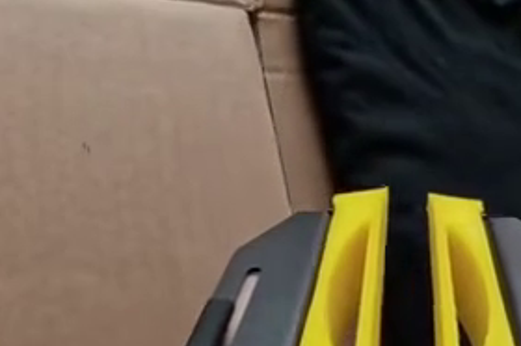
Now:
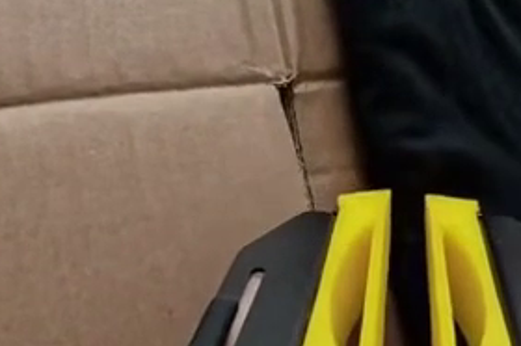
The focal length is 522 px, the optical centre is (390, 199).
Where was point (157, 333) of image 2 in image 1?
[144, 129]
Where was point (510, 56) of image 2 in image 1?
[424, 17]
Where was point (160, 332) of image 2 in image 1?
[147, 128]
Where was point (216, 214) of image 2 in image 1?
[197, 68]
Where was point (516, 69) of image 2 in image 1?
[429, 27]
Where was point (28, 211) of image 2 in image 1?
[71, 38]
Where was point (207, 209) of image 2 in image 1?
[191, 63]
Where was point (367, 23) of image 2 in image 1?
out of view
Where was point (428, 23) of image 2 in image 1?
out of view
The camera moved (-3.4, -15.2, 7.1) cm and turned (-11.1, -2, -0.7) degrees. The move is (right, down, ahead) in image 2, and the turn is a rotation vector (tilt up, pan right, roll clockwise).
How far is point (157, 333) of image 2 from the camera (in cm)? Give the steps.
Same point in image 1: (144, 129)
Lens distortion: too large to triangulate
Depth by eye: about 20.2 cm
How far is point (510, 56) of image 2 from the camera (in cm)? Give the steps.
Same point in image 1: (424, 17)
Lens distortion: too large to triangulate
Depth by eye: about 34.5 cm
